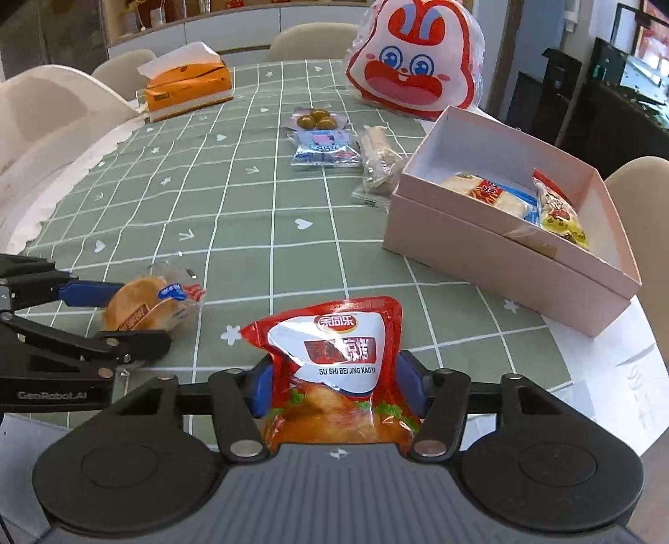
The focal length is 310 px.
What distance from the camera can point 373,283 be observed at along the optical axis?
0.704 ft

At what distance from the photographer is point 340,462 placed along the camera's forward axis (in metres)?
0.052

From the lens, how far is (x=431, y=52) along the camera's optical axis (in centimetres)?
33.8

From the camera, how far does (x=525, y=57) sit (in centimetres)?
189.6

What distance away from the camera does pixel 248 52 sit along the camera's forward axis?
1022 mm

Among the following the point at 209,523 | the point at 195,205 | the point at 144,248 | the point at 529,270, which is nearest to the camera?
the point at 209,523

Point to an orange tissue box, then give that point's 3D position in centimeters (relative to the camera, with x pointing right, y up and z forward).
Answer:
(188, 84), at (-25.3, 33.5, 40.6)

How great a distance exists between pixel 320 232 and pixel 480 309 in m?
0.134

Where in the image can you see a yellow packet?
[558, 214]

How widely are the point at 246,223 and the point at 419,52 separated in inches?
13.75

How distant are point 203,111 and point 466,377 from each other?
0.537m

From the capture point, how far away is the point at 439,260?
0.722ft

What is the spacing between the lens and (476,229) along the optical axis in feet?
0.612

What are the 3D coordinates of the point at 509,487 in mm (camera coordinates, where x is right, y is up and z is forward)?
(30, -36, 40)

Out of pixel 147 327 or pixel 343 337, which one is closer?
pixel 343 337

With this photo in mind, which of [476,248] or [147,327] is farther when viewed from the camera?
[476,248]

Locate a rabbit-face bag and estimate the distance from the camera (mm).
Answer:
(414, 63), 358 mm

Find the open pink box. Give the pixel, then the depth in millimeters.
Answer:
(494, 260), 195 millimeters

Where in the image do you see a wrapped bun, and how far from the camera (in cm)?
[481, 191], 24.3 cm

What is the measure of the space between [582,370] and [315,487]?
8.89 inches

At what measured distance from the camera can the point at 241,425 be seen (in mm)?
63

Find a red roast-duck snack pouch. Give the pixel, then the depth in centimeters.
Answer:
(335, 368), 12.6 centimeters

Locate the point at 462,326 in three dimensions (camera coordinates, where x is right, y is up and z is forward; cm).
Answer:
(8.2, -2.9, 19.5)
